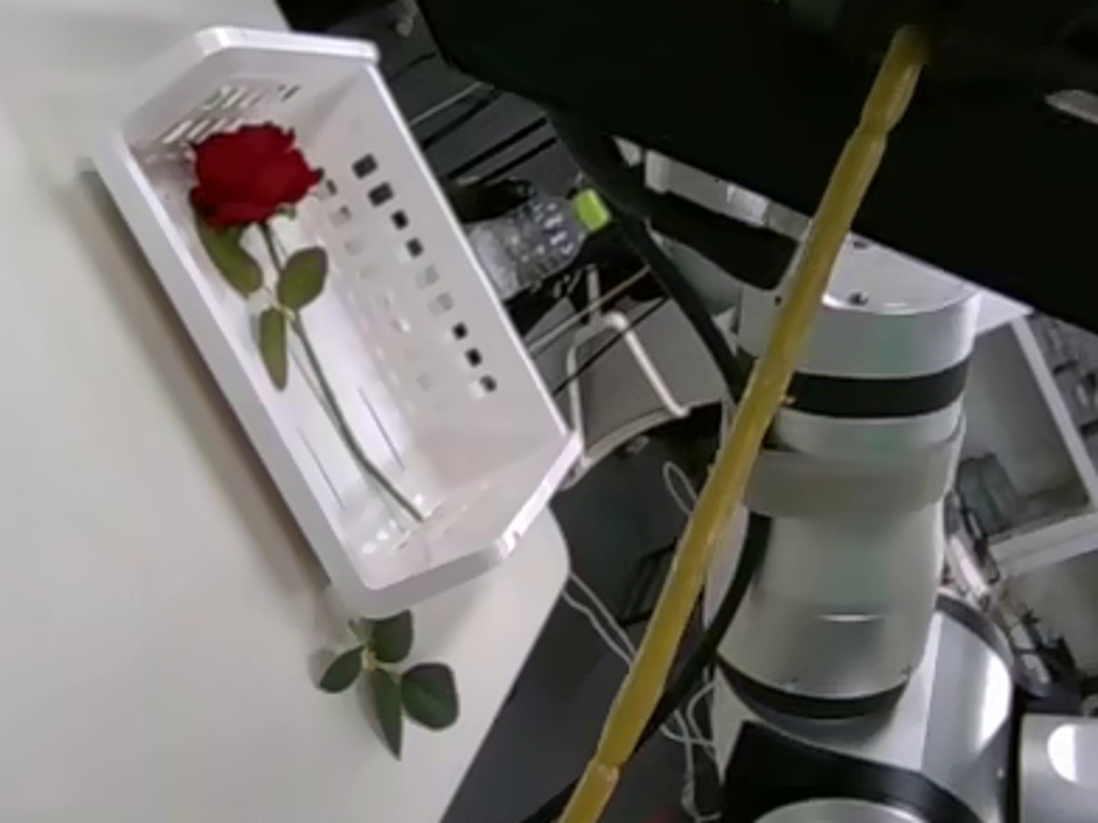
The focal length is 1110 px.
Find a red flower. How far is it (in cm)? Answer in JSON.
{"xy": [245, 172], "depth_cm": 72.2}
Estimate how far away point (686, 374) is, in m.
1.850
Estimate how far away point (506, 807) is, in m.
2.342
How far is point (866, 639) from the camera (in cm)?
34.3
